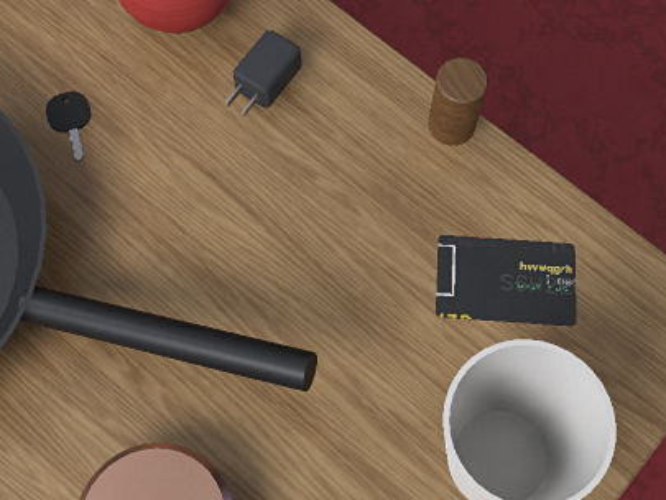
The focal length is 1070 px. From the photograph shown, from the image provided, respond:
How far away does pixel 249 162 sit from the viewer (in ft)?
2.261

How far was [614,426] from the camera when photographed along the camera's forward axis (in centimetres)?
53.1

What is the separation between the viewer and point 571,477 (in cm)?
56.2

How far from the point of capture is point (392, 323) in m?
0.652

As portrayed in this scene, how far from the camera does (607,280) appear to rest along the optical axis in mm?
662

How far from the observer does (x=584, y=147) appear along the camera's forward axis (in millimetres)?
1441

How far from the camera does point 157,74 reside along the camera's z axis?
0.711 meters

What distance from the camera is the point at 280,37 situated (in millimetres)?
691
